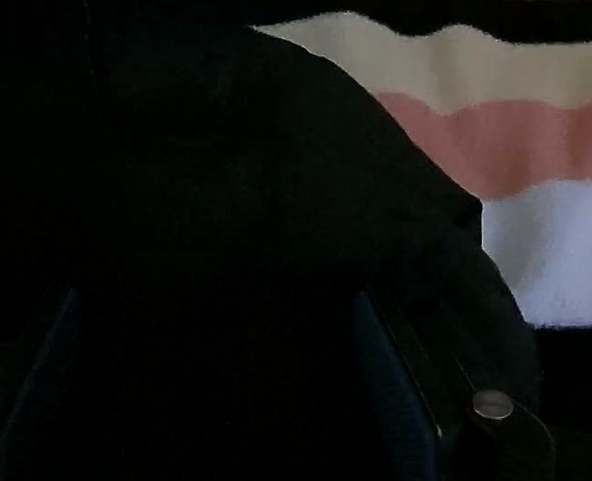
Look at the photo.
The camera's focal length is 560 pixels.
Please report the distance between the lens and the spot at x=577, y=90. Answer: roughly 22.0 cm
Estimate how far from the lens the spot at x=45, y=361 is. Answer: roughly 9.0 cm
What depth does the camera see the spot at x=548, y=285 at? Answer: roughly 17.6 cm
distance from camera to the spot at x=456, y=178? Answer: roughly 19.8 cm
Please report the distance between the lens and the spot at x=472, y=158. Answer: roughly 20.1 cm
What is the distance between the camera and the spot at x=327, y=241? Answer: roughly 13.5 cm
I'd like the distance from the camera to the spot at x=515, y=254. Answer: roughly 18.1 cm
